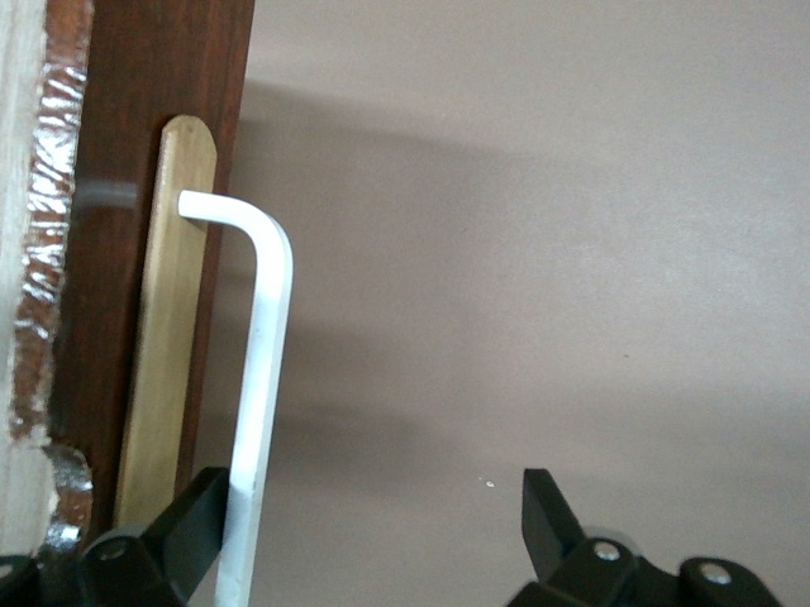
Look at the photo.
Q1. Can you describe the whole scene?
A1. A dark brown wooden panel stands on the left, with a lighter wooden strip and a curved white handle on it, and shiny, wrinkled brown tape or film along a pale surface beside it. A plain greyish-beige surface with soft shadows fills the rest of the view. Black gripper fingers with visible screws reach in from the bottom.

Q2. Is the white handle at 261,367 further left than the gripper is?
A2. yep

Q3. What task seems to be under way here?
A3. The gripper seems to be reaching for the handle, perhaps to open or close a door.

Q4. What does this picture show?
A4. A white handle on a wooden strip attached to a dark brown wooden panel, with black gripper fingers at the bottom of the view.

